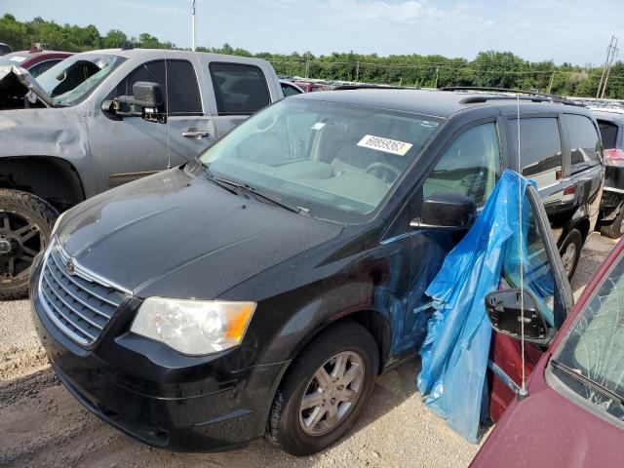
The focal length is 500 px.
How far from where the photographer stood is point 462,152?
2984 millimetres

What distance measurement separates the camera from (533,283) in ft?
8.39

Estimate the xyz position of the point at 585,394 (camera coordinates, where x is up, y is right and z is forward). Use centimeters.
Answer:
(-48, 82, 149)

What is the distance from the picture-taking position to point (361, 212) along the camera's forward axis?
2.57 metres

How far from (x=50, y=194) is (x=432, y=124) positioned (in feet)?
10.4

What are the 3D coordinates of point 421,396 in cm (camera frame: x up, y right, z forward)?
(-100, 67, 305)

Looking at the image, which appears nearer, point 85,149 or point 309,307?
point 309,307

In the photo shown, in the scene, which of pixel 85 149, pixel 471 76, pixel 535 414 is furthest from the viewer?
pixel 471 76

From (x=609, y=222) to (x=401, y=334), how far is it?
6.28 metres

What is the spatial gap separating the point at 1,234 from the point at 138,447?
2.20 meters

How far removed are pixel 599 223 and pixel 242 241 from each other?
7.09 meters

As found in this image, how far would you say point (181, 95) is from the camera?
16.0ft

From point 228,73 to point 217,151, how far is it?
2100 mm

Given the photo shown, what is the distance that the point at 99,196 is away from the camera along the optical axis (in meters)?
3.05

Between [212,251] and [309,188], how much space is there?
2.70ft

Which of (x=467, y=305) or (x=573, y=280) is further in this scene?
(x=573, y=280)

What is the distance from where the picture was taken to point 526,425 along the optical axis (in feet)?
4.75

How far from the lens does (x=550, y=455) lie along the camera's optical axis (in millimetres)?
1330

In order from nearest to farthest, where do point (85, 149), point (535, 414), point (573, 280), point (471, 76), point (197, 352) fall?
point (535, 414) → point (197, 352) → point (85, 149) → point (573, 280) → point (471, 76)

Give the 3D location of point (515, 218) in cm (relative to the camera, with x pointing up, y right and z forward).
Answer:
(8, 106, 259)

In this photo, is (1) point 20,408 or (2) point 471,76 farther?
(2) point 471,76

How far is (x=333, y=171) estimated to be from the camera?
2.98 m

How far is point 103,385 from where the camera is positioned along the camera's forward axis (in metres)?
2.05
